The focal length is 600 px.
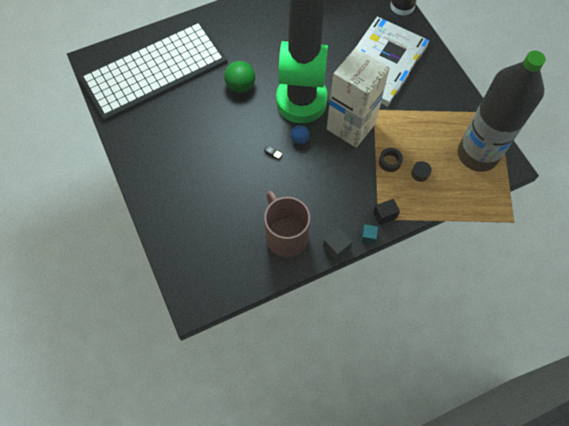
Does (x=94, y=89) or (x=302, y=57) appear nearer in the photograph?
(x=302, y=57)

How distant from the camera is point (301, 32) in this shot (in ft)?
3.529

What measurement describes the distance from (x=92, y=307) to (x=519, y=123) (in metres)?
1.389

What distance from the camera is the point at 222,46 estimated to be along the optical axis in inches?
53.28

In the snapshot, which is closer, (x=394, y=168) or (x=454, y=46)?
(x=394, y=168)

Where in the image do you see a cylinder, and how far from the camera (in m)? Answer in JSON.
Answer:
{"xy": [421, 171], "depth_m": 1.202}

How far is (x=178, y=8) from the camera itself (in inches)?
92.91

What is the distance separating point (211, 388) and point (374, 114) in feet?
3.296

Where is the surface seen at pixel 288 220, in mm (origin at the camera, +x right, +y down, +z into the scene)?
(8, 15, 1177)

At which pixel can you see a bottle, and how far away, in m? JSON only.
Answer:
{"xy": [503, 113], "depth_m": 1.037}

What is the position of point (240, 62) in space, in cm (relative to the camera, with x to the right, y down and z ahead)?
(-9.2, -31.8, 125.7)

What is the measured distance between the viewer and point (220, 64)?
52.09 inches

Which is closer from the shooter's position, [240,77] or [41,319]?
[240,77]

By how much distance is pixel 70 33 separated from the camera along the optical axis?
2311mm

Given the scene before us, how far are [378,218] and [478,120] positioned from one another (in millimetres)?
262

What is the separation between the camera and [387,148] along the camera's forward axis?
1225 mm

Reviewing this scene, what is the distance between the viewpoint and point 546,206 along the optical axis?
201.4cm

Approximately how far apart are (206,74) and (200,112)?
0.099m

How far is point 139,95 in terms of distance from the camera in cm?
128.0
